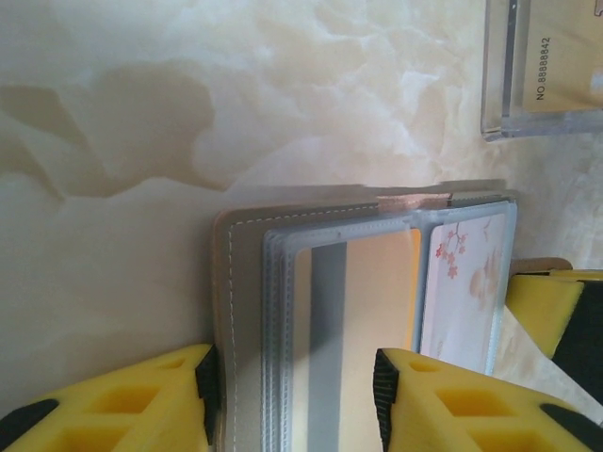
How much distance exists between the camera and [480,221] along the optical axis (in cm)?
15.0

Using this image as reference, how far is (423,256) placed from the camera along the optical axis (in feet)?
0.426

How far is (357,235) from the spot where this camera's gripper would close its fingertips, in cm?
3.9

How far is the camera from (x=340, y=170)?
0.114 meters

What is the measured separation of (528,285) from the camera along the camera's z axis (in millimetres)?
176

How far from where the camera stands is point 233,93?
8.9 centimetres

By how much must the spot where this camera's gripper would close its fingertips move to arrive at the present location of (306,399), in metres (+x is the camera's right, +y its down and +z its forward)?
(0.002, 0.014, 0.010)

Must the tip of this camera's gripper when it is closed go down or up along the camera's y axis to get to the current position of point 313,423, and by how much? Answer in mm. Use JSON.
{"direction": "down", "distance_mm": 22}

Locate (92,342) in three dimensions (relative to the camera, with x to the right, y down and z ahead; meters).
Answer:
(-0.043, 0.024, 0.078)

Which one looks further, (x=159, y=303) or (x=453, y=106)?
(x=453, y=106)

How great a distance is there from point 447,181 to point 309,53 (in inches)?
3.24

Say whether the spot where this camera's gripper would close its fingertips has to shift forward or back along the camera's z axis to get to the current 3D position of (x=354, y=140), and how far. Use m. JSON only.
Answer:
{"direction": "forward", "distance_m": 0.022}

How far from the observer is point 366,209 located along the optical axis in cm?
11.8

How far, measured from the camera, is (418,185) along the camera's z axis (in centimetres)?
13.9

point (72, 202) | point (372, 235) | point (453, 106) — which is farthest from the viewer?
point (453, 106)

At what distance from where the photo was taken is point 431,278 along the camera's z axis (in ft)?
0.445

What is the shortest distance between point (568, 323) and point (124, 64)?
0.184 meters

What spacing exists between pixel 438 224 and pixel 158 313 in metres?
0.097

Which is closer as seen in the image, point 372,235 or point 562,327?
point 372,235

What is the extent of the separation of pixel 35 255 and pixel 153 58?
0.150ft

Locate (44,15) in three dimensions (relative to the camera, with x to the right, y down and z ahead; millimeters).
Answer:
(-44, -38, 65)

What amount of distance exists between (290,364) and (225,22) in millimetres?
86

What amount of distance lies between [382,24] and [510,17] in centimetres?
8.4

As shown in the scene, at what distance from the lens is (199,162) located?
0.086 metres

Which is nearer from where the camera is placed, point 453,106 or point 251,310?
point 251,310

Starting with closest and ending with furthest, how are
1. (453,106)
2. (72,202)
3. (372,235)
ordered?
(72,202), (372,235), (453,106)

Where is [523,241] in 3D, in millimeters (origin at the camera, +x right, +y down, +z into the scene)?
(129, 7, 209)
